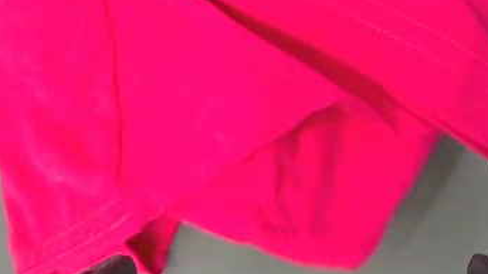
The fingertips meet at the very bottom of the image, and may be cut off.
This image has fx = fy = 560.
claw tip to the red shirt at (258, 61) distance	73 millimetres
